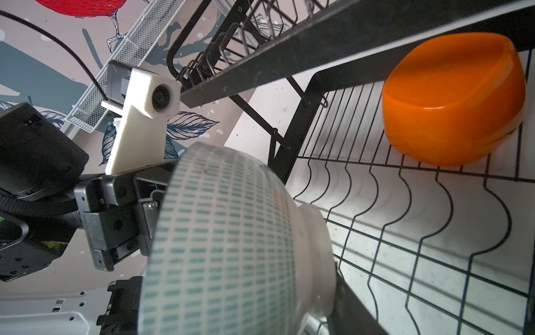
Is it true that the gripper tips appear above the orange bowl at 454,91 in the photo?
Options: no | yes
no
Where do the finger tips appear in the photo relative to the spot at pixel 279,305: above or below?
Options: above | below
above
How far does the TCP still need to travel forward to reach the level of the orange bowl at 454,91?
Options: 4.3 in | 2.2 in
4.3 in
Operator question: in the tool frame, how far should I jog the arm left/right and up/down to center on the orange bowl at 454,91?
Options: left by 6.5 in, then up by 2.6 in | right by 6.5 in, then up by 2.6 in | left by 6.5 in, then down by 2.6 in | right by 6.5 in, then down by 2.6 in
right by 6.5 in, then up by 2.6 in
